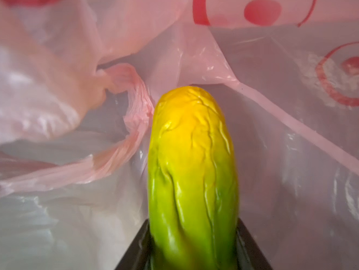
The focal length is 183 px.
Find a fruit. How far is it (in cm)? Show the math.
Location: (192, 148)
Edges: (148, 190), (238, 189)
Size in pixels = √((238 − 148)² + (190 − 189)²) = 90 px
Physical size ≈ 4.0 cm
Distance = focal length × physical size / size in pixels = 183 × 4.0 / 90 = 8.1 cm
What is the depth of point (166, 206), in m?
0.07
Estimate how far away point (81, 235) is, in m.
0.17
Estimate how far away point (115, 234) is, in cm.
17.2
